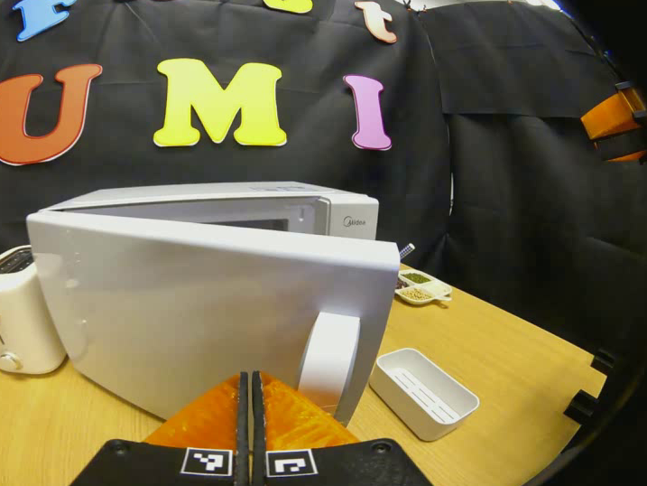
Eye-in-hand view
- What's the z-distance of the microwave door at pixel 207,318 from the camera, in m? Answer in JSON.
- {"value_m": 0.145}
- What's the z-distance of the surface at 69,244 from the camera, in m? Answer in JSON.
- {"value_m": 0.148}
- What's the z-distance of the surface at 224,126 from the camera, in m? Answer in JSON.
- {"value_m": 0.616}
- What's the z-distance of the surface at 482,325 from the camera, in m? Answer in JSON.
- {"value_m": 0.481}
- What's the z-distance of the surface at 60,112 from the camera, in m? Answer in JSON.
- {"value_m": 0.373}
